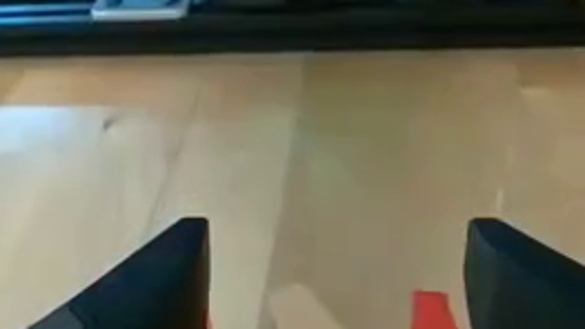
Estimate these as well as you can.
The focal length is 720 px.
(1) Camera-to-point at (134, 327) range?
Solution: 0.070 meters
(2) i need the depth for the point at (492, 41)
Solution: 0.332 meters
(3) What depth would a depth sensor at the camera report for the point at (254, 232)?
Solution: 0.255 meters
